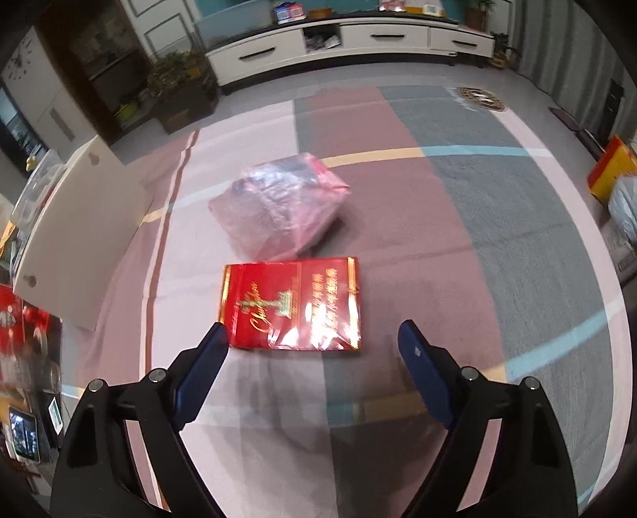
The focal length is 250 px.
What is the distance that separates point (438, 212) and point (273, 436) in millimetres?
202

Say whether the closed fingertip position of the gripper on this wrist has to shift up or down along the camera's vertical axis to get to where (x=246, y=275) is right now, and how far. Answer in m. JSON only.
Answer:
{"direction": "up", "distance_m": 0.026}

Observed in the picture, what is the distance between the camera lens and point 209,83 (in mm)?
1150

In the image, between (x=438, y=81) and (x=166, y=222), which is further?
(x=438, y=81)

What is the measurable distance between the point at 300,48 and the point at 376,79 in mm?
517

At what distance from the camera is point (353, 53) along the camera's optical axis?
1.16 meters

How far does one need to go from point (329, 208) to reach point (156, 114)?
1.69m

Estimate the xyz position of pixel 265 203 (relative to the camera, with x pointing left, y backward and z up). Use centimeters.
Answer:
(2.8, -13.3, 3.1)

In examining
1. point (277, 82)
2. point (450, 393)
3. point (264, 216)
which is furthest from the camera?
point (277, 82)

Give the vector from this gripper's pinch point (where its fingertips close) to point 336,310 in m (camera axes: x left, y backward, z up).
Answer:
(-0.010, -0.006, 0.008)

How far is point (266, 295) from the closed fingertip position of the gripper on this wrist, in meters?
0.04

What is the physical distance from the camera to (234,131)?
281mm

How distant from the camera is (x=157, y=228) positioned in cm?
22.6

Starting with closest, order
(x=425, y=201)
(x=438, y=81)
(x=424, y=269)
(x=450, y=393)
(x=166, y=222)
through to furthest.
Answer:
(x=450, y=393)
(x=424, y=269)
(x=425, y=201)
(x=166, y=222)
(x=438, y=81)

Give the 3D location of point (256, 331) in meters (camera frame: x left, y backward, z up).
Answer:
(0.035, -0.137, -0.043)

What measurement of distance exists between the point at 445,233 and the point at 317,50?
162.7cm

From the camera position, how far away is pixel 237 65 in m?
1.14

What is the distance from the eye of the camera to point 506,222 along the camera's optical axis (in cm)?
16.2

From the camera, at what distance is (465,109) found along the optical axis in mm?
239

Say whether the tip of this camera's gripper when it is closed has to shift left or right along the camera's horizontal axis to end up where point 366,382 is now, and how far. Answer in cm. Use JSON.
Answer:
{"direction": "right", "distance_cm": 2.9}

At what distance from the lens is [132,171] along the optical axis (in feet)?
1.02

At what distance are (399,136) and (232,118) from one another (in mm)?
236

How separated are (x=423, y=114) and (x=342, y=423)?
12.58 inches

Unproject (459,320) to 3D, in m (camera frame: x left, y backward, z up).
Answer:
(-0.094, -0.139, -0.041)

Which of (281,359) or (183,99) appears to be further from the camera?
(183,99)

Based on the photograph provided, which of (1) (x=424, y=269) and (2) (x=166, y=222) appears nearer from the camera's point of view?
(1) (x=424, y=269)

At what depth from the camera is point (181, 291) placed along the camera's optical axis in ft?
0.60
